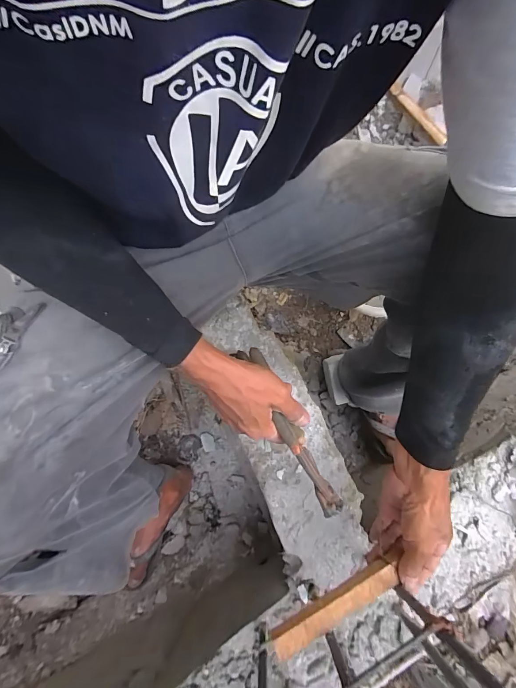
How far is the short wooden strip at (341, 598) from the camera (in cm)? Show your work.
Edges: (268, 649), (397, 562)
Physical size ≈ 17.0 cm
Size in the image = √((397 - 268)² + (649 - 562)²) = 156 px
Focal length ≈ 350 px
Distance = focal length · physical size / size in the image = 350 · 17.0 / 156 = 38.1 cm
